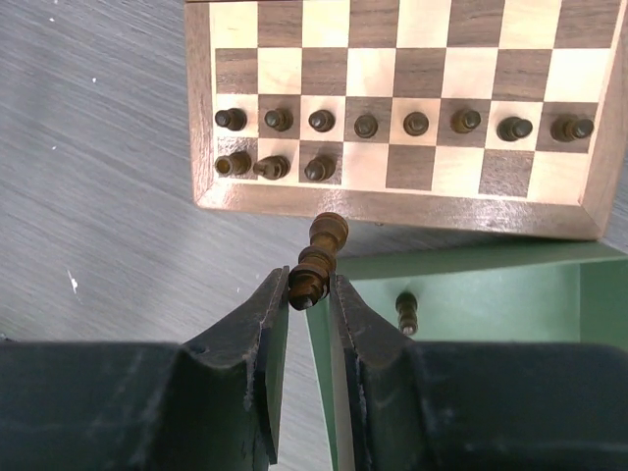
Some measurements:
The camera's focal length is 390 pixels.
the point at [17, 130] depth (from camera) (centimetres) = 33.5
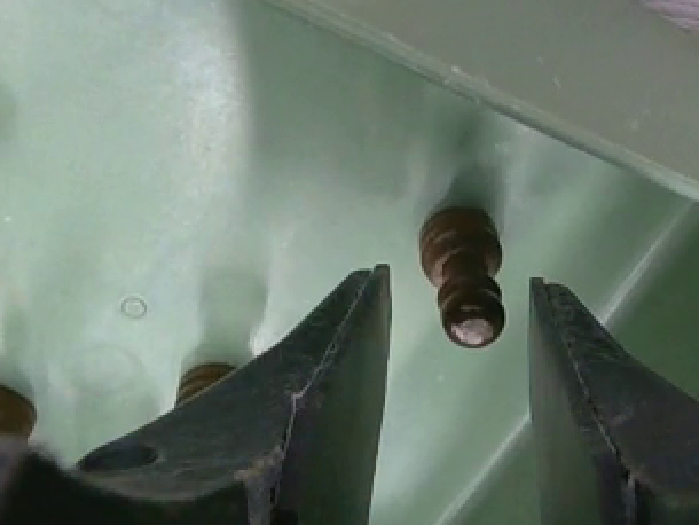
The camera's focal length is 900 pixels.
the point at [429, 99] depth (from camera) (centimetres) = 15.6
